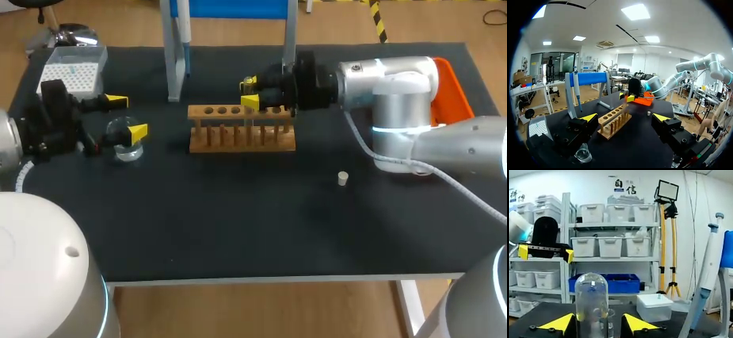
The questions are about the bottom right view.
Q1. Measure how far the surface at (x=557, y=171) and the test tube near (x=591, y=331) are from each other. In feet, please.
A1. 9.5

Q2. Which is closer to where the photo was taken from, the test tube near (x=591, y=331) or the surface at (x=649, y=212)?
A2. test tube near (x=591, y=331)

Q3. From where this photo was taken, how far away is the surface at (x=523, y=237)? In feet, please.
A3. 1.5

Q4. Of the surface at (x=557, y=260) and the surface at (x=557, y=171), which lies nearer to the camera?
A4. surface at (x=557, y=260)

